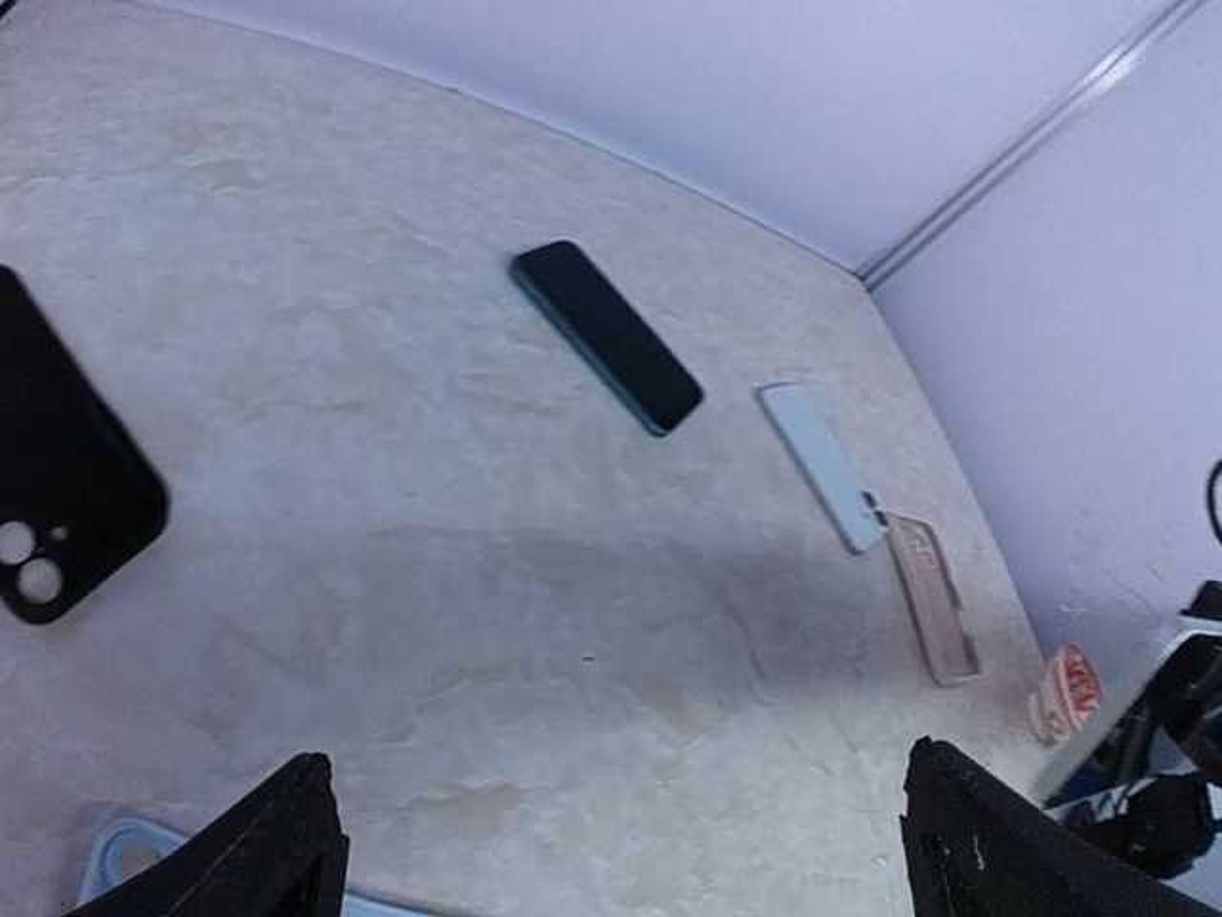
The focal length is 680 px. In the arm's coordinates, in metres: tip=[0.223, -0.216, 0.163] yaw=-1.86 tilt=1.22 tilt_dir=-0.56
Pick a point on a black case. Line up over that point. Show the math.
Black case: at (60, 501)
Going straight down, the gripper lands at: (349, 846)
Gap right in the image ≈ -0.133 m
Gap up in the image ≈ 0.087 m
Image right, in the arm's axes = (cos(yaw), sin(yaw)) = (cos(-1.86), sin(-1.86)) = (-0.285, -0.958)
Image up, in the arm's axes = (-sin(yaw), cos(yaw)) = (0.958, -0.285)
Move = gap right * image right + gap up * image up = -0.133 * (-0.285, -0.958) + 0.087 * (0.958, -0.285) = (0.121, 0.103) m
Goal = tip + move = (0.223, -0.216) + (0.121, 0.103) = (0.344, -0.113) m
Distance to move = sqrt(0.121^2 + 0.103^2) = 0.159 m
Lined up already (within 0.02 m)? 0.159 >= 0.02, so no
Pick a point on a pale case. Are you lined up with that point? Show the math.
Pale case: at (823, 463)
Going straight down, the gripper lands at: (349, 846)
Gap right in the image ≈ 0.305 m
Gap up in the image ≈ 0.294 m
Image right, in the arm's axes = (cos(yaw), sin(yaw)) = (cos(-1.86), sin(-1.86)) = (-0.285, -0.958)
Image up, in the arm's axes = (-sin(yaw), cos(yaw)) = (0.958, -0.285)
Move = gap right * image right + gap up * image up = 0.305 * (-0.285, -0.958) + 0.294 * (0.958, -0.285) = (0.195, -0.376) m
Goal = tip + move = (0.223, -0.216) + (0.195, -0.376) = (0.418, -0.592) m
Distance to move = sqrt(0.195^2 + (-0.376)^2) = 0.424 m
Lined up (within 0.02 m)? 0.424 >= 0.02, so no
